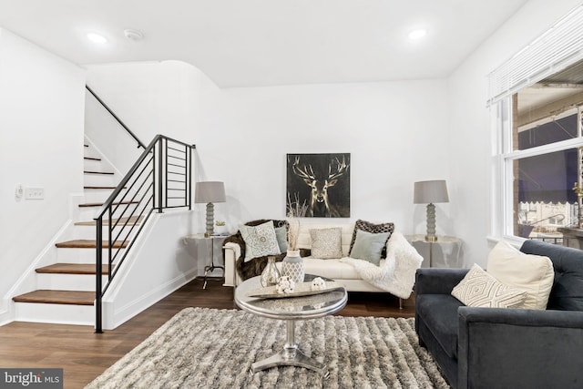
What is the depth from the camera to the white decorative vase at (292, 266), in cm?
239.1
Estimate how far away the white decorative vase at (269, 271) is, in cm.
235.7
